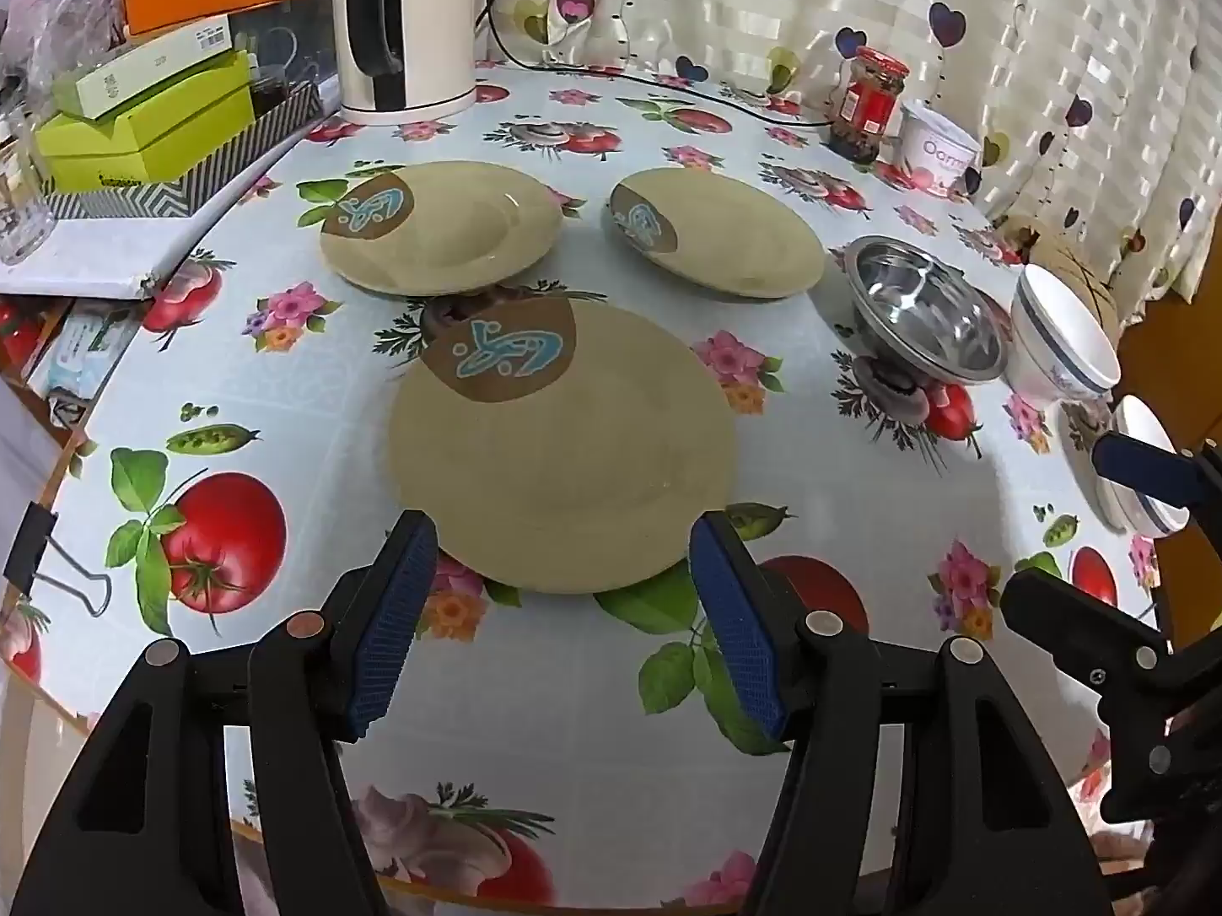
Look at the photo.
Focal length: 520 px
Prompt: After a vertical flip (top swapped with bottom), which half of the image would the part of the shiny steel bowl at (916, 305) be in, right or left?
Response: right

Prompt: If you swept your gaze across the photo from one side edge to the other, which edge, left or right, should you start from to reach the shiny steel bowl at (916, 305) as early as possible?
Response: right

